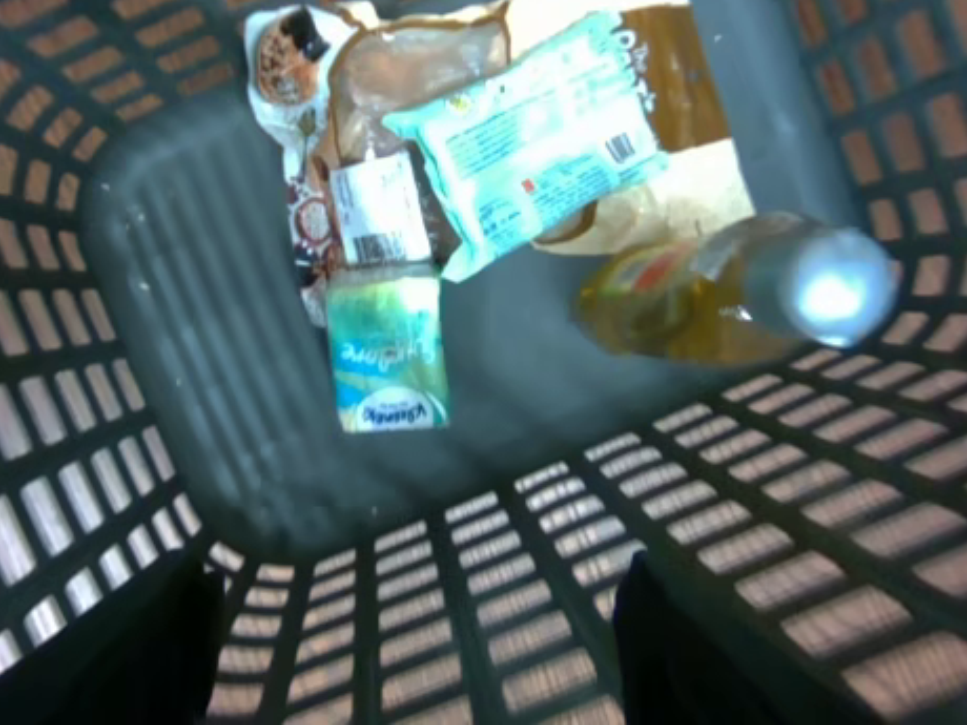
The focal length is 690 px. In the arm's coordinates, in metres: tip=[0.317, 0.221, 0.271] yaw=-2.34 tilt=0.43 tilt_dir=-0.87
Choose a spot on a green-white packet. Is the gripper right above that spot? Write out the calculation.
Green-white packet: pixel (389, 351)
Spot straight below the gripper: (374, 408)
Offset right in the picture: about 0.007 m
Offset up in the picture: about 0.026 m
Picture right, in the arm's axes = (cos(yaw), sin(yaw)) = (cos(-2.34), sin(-2.34)) = (-0.696, -0.718)
Picture up, in the arm's axes = (-sin(yaw), cos(yaw)) = (0.718, -0.696)
Move = offset right * picture right + offset up * picture up = 0.007 * (-0.696, -0.718) + 0.026 * (0.718, -0.696) = (0.014, -0.023) m
New position = tip + move = (0.317, 0.221) + (0.014, -0.023) = (0.331, 0.198) m
Length of the move = sqrt(0.014^2 + (-0.023)^2) = 0.027 m
Lined up (within 0.02 m)? 0.027 >= 0.02, so no
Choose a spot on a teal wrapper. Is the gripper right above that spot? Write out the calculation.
Teal wrapper: pixel (547, 137)
Spot straight below the gripper: (374, 408)
Offset right in the picture: about 0.073 m
Offset up in the picture: about 0.118 m
Picture right, in the arm's axes = (cos(yaw), sin(yaw)) = (cos(-2.34), sin(-2.34)) = (-0.696, -0.718)
Picture up, in the arm's axes = (-sin(yaw), cos(yaw)) = (0.718, -0.696)
Move = offset right * picture right + offset up * picture up = 0.073 * (-0.696, -0.718) + 0.118 * (0.718, -0.696) = (0.034, -0.135) m
New position = tip + move = (0.317, 0.221) + (0.034, -0.135) = (0.351, 0.086) m
Length of the move = sqrt(0.034^2 + (-0.135)^2) = 0.139 m
Lined up (within 0.02 m)? 0.139 >= 0.02, so no
